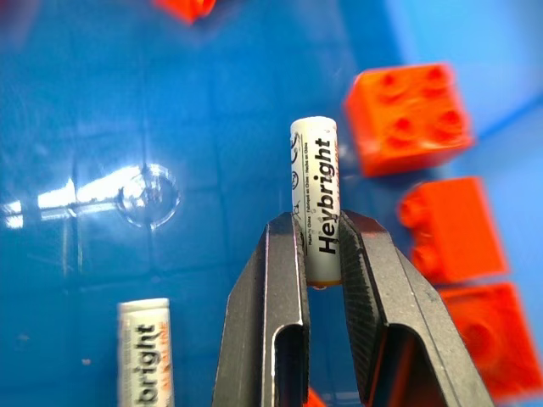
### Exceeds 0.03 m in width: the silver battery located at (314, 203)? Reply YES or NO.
NO

